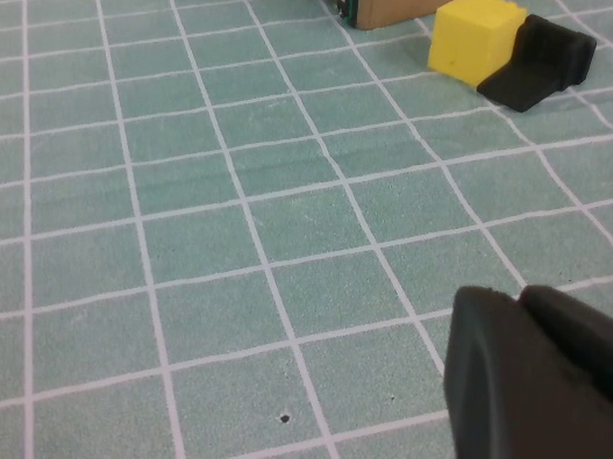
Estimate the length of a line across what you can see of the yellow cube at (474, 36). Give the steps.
Real span ≈ 4.5 cm
Endpoints: (435, 21), (512, 52)
Span in pixels = √((512 - 435)² + (52 - 21)²) = 83 px
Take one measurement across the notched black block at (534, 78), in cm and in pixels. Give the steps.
Real span ≈ 5.1 cm
Endpoints: (513, 109), (569, 29)
Span in pixels = √((569 - 513)² + (109 - 29)²) = 98 px
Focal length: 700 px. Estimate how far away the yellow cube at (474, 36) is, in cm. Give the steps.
Distance = focal length · real span / span in pixels = 700 · 4.5 / 83 = 38.0 cm
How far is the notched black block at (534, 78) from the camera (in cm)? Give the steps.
Distance = focal length · real span / span in pixels = 700 · 5.1 / 98 = 36.4 cm
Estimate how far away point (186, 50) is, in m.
0.45
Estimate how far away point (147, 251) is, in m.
0.31
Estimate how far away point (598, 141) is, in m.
0.35
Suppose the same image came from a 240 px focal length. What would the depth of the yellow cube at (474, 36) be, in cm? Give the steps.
Distance = focal length · real span / span in pixels = 240 · 4.5 / 83 = 13.0 cm
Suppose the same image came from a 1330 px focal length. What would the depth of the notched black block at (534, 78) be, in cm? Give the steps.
Distance = focal length · real span / span in pixels = 1330 · 5.1 / 98 = 69.2 cm
